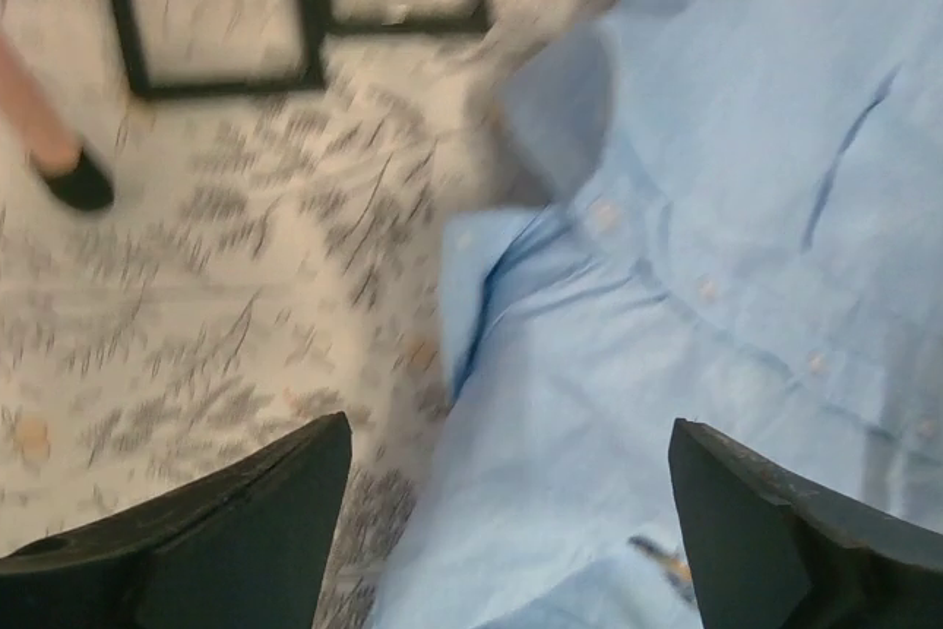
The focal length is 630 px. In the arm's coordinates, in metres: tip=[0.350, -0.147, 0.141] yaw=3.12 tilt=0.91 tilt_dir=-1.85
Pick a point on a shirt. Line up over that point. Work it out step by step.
Shirt: at (815, 271)
Where the gripper would land: (423, 399)
Gap right in the picture ≈ 0.196 m
Gap up in the picture ≈ 0.062 m
Picture right, in the arm's axes = (cos(yaw), sin(yaw)) = (cos(3.12), sin(3.12)) = (-1.000, 0.022)
Picture up, in the arm's axes = (-sin(yaw), cos(yaw)) = (-0.022, -1.000)
Move = gap right × picture right + gap up × picture up = 0.196 × (-1.000, 0.022) + 0.062 × (-0.022, -1.000) = (-0.197, -0.058) m
Target = tip + move = (0.350, -0.147) + (-0.197, -0.058) = (0.153, -0.205) m
Length of the move = √((-0.197)² + (-0.058)²) = 0.205 m
Lined up to begin with (within 0.02 m)? 0.205 ≥ 0.02, so no
